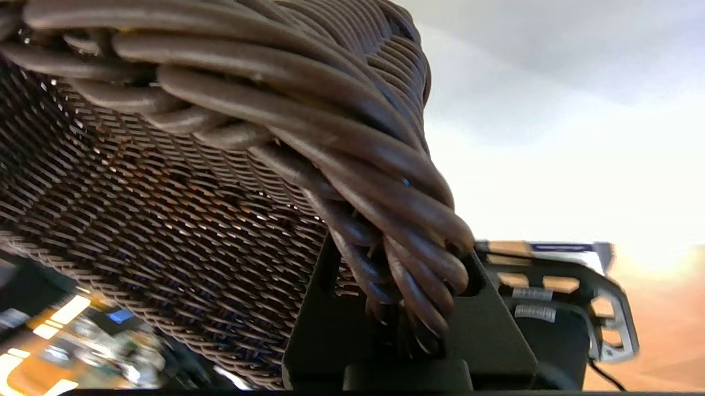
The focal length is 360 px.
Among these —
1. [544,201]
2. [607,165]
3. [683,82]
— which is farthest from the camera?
[544,201]

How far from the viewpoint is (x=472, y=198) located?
16.17 inches

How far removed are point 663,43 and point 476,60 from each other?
12.8 centimetres

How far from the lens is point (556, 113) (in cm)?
30.9

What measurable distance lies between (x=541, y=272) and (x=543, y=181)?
10.2cm

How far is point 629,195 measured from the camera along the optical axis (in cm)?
31.7

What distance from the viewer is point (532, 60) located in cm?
29.3

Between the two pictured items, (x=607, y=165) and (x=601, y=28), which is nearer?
(x=601, y=28)

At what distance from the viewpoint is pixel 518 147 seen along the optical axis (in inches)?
13.59

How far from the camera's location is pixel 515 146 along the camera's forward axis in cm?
34.6

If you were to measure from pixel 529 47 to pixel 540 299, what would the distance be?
0.247 metres

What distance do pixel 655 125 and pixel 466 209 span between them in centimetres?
19.2

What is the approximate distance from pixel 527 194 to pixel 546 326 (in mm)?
132

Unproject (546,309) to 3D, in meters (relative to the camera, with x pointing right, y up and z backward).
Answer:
(0.196, -0.112, -0.358)

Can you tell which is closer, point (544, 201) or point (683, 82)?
point (683, 82)

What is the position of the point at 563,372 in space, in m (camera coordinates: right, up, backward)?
(0.187, -0.154, -0.313)

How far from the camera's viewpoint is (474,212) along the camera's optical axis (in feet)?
1.375

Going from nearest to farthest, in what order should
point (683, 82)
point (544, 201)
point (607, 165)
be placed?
point (683, 82), point (607, 165), point (544, 201)

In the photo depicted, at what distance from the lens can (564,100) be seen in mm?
299

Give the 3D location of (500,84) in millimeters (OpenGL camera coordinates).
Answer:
(133, 104, -319)

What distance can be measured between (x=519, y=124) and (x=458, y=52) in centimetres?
8.8

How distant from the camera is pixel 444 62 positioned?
33.3 centimetres

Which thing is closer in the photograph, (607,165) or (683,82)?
(683,82)
